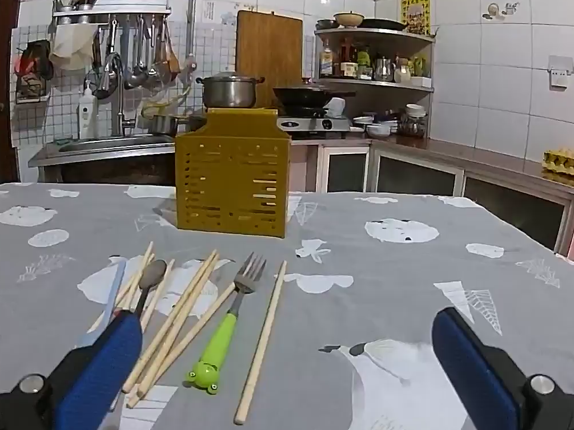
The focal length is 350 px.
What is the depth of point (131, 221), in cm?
48.2
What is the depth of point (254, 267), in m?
0.378
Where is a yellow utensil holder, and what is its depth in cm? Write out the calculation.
Position in the image: (231, 166)
Edges: (175, 169), (287, 173)
Size in pixels = sqrt((287 - 175)^2 + (173 - 169)^2) = 112 px
Real size: about 15.0 cm
Depth = focal length * real size / size in pixels = 350 * 15.0 / 112 = 46.9 cm
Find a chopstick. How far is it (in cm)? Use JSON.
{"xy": [276, 295], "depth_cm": 32.0}
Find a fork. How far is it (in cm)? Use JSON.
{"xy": [205, 372], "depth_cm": 20.7}
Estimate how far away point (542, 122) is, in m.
1.402
